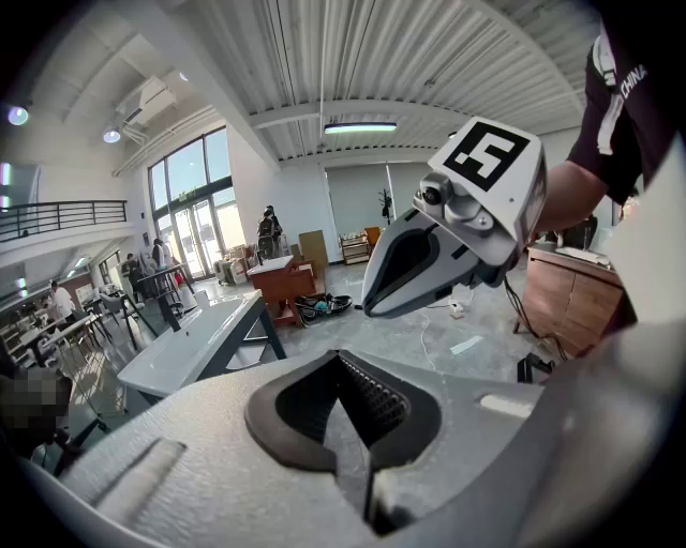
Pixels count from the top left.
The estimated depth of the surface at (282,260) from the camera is one hundred eighty-eight centimetres.
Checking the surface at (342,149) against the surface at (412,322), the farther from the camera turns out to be the surface at (342,149).
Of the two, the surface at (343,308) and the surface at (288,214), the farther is the surface at (288,214).
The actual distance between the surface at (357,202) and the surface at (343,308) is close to three hundred eight centimetres.
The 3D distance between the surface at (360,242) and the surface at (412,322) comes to two hundred ninety-nine centimetres.
